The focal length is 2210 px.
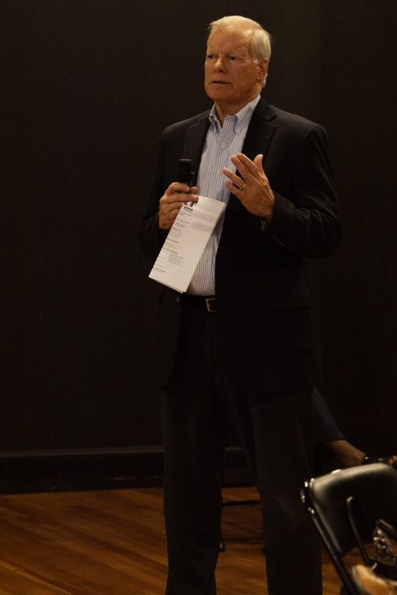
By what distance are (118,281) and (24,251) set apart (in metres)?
0.54

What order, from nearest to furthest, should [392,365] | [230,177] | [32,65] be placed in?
[230,177] < [392,365] < [32,65]

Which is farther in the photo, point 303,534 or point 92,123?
point 92,123

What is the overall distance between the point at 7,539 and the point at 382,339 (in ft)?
6.14

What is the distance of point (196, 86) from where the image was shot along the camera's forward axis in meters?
11.9

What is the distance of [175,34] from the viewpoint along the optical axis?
11.8m

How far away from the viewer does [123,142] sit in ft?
38.6

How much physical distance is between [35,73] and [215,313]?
17.6 feet

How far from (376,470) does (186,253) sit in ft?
4.50

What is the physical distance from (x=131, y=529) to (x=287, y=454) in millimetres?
3659

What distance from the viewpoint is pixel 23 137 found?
11.6m

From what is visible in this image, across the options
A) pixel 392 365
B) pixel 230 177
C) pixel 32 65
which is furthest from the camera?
pixel 32 65

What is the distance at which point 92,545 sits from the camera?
9.43 metres

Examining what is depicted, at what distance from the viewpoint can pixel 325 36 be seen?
10.5 m

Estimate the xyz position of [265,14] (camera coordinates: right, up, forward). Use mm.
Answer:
(360, 1530, 11945)

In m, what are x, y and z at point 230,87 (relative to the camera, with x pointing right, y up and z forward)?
(0.09, 0.62, 6.51)

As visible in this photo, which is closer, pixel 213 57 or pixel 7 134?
pixel 213 57

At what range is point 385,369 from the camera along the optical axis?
982 centimetres

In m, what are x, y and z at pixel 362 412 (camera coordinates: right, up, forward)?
(0.75, -0.52, 10.06)

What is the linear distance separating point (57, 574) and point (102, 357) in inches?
134

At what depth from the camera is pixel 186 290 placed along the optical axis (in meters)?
6.52

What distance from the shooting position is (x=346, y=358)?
33.7 feet

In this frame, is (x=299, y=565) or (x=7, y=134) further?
(x=7, y=134)
